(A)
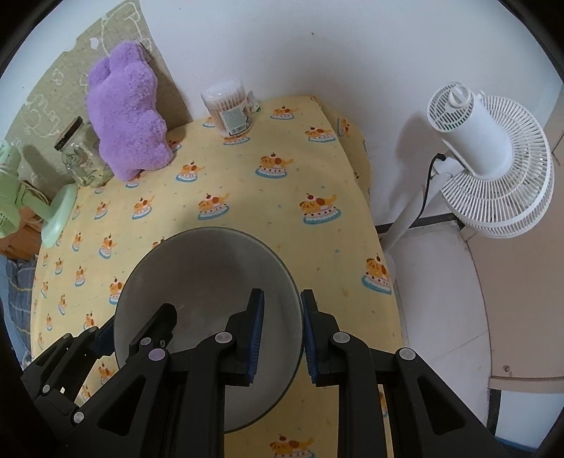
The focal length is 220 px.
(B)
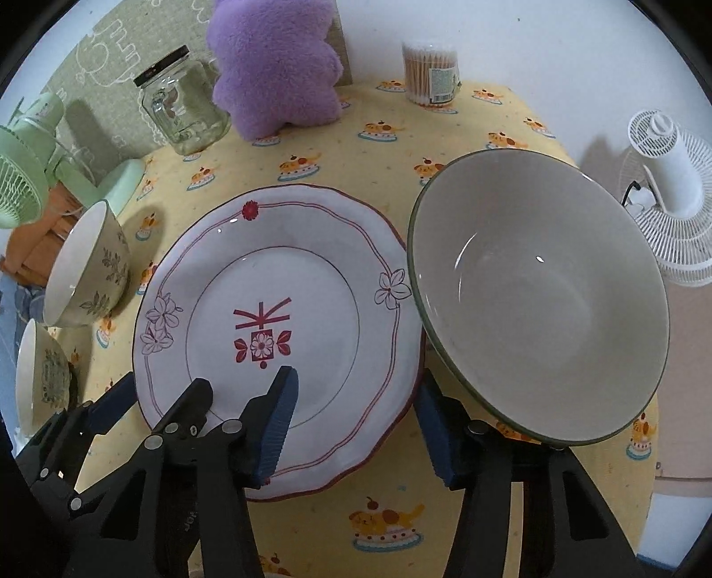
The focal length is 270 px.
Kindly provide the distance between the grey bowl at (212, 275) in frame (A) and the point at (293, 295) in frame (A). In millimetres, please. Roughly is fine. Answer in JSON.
{"value_mm": 74}
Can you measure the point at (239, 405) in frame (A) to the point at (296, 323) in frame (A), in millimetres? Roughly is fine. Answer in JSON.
{"value_mm": 63}
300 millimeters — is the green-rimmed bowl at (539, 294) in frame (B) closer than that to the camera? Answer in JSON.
{"value": true}
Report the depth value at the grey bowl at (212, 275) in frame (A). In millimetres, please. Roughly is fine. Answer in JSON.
{"value_mm": 155}
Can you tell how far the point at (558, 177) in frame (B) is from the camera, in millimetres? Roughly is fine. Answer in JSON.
{"value_mm": 93}
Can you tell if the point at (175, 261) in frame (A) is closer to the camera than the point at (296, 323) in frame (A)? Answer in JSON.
{"value": false}
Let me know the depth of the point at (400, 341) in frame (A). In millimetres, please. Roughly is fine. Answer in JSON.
{"value_mm": 160}
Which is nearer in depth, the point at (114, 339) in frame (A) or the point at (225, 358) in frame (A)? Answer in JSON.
{"value": "point at (225, 358) in frame (A)"}
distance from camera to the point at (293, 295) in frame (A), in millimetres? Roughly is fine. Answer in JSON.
{"value_mm": 109}
